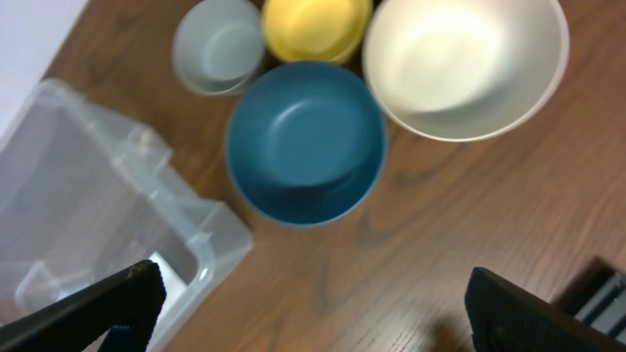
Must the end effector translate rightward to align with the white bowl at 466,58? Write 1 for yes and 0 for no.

1

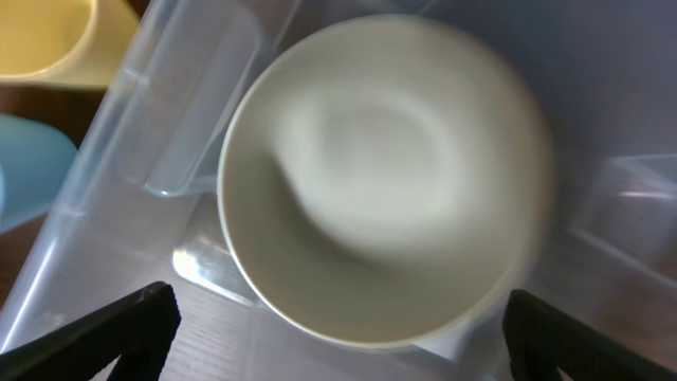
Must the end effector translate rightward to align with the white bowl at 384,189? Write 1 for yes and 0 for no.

1

